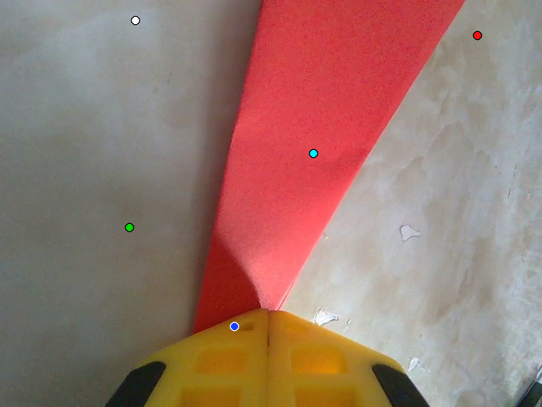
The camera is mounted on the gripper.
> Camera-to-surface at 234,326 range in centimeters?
7.9
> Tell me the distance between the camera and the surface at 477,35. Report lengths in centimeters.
14.2
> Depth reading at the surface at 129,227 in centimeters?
6.8
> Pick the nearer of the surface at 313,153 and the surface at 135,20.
surface at 135,20
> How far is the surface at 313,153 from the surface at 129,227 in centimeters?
4.8
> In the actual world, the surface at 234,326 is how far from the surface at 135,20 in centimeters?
6.8
